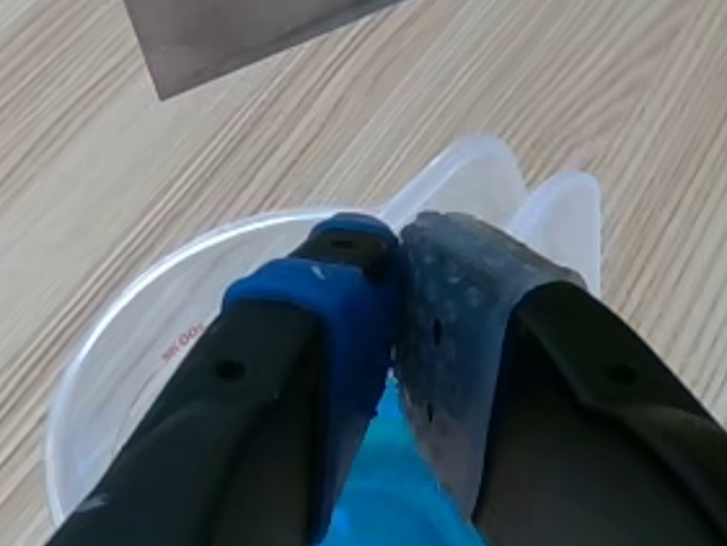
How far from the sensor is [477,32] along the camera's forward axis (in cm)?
37.1

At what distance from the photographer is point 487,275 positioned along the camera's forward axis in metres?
0.103

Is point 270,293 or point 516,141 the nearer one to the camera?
point 270,293

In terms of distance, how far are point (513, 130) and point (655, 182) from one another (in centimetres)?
4.9

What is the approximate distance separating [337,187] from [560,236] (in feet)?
0.450

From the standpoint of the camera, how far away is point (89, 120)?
37.4 cm

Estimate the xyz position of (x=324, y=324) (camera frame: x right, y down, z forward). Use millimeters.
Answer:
(-4, 5, 100)

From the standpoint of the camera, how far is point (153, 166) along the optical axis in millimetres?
352

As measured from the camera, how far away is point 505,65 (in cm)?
35.8

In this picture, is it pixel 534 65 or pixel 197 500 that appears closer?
pixel 197 500

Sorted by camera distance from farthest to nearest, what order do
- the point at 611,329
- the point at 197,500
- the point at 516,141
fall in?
the point at 516,141 → the point at 611,329 → the point at 197,500

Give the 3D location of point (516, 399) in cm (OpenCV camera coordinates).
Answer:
(1.5, 1.2, 10.0)

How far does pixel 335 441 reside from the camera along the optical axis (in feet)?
0.349

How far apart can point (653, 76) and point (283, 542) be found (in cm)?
28.5

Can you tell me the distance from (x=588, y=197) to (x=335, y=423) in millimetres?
119

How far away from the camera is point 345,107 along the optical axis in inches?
14.05

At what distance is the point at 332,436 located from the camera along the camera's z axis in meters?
0.106

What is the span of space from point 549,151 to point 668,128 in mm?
38

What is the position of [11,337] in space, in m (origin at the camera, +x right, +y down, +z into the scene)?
(-0.111, 0.020, 0.313)

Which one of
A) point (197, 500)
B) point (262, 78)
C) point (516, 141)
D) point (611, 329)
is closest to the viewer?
point (197, 500)

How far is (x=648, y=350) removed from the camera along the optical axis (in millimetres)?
93

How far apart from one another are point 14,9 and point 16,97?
6.0cm

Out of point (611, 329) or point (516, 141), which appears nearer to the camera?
point (611, 329)
